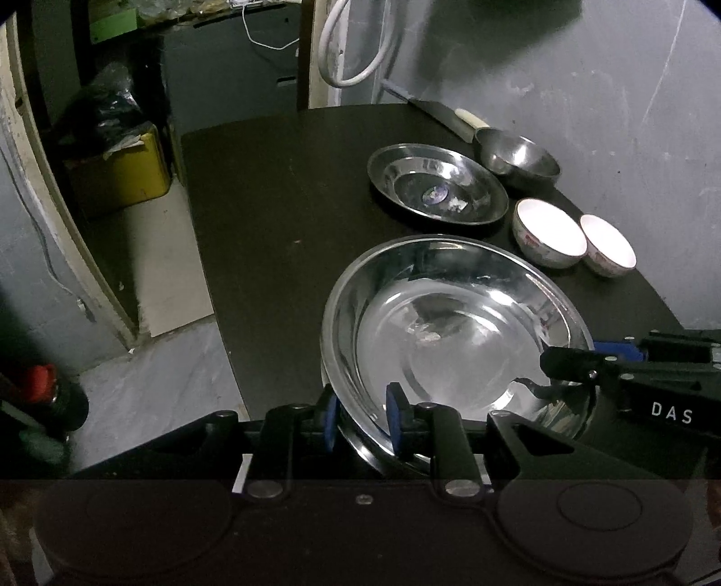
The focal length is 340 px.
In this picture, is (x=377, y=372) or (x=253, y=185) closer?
(x=377, y=372)

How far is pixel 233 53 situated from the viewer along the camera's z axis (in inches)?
30.09

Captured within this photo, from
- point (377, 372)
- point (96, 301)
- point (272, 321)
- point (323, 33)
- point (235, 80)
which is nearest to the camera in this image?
point (377, 372)

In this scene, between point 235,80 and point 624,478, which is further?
point 235,80

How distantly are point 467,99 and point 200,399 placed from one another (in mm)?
1027

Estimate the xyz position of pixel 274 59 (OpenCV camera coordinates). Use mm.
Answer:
(-290, -793, 849)

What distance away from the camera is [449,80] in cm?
52.7

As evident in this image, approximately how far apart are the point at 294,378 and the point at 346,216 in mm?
172

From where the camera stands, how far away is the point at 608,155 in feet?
1.11

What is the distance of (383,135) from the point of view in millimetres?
446

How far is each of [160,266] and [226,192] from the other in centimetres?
108.5

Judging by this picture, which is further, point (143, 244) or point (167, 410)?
point (143, 244)

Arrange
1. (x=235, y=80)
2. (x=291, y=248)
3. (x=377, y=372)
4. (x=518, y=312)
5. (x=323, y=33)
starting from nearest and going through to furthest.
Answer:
1. (x=377, y=372)
2. (x=518, y=312)
3. (x=291, y=248)
4. (x=323, y=33)
5. (x=235, y=80)

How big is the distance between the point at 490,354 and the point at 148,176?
5.494 feet

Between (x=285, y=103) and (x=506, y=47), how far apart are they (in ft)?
2.78

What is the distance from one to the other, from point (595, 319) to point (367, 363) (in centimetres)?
25.0

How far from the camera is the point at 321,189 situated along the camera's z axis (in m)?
0.34

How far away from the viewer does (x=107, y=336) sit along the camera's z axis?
0.86 metres

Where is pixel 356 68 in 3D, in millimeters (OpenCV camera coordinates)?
(-19, -569, 666)

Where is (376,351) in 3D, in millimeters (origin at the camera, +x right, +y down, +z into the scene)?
(7, 25, 189)

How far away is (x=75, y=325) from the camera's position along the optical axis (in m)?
0.75

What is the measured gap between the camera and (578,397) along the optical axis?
6.10 inches

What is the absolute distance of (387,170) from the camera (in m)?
0.35
